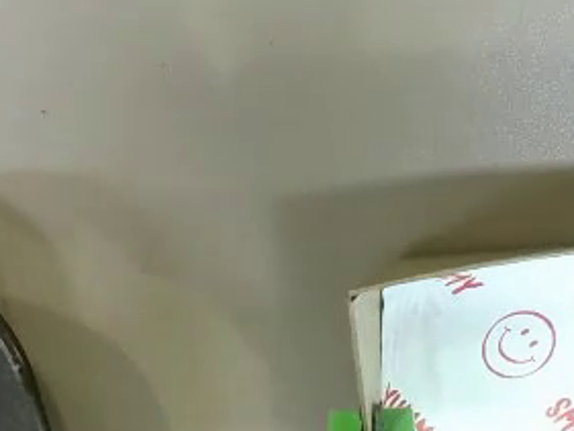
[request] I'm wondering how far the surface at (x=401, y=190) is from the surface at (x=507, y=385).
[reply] 0.06 m
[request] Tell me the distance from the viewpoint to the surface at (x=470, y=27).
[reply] 0.15 m
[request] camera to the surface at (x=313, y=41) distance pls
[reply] 0.16 m
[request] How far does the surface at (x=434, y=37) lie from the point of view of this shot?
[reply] 0.16 m
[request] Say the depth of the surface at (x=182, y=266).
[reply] 0.17 m
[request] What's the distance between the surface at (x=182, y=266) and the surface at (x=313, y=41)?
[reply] 0.06 m
